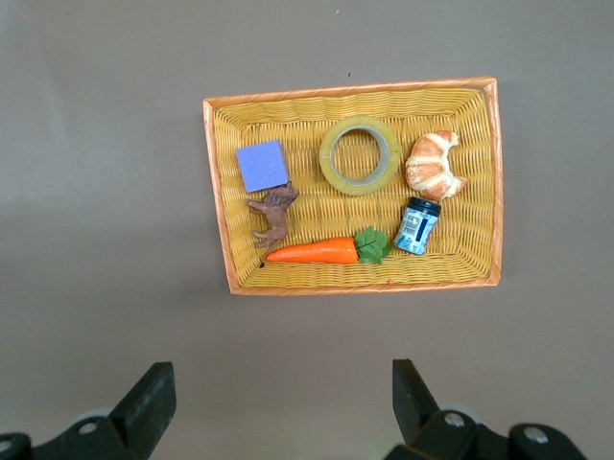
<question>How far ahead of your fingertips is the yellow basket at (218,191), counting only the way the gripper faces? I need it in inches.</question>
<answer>14.4</answer>
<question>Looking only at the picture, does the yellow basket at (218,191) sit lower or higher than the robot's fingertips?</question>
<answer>Higher</answer>
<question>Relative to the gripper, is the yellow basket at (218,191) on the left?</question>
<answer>Yep</answer>
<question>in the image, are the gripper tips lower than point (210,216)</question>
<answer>Yep</answer>
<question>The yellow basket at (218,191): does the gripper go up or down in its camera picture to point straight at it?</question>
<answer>up</answer>
